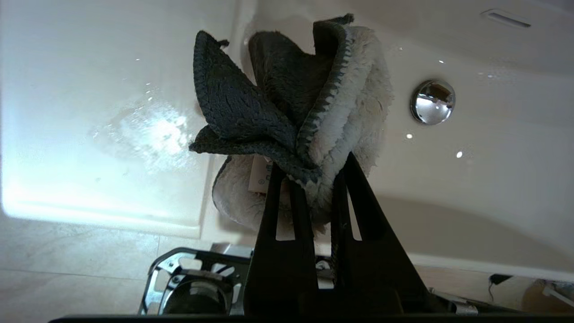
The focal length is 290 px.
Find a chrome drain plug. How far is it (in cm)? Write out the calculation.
Pixel: (432, 102)
Opposite edges: (421, 124), (443, 80)
Apparent size = √((443 − 421)² + (124 − 80)²) = 49 px
True size ≈ 7.0 cm
Distance = focal length × true size ÷ apparent size = 290 × 7.0 ÷ 49 = 41.4 cm
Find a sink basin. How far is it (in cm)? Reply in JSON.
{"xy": [484, 170], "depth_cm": 47.7}
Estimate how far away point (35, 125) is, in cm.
32.3
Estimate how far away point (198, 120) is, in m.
0.354
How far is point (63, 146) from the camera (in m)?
0.332
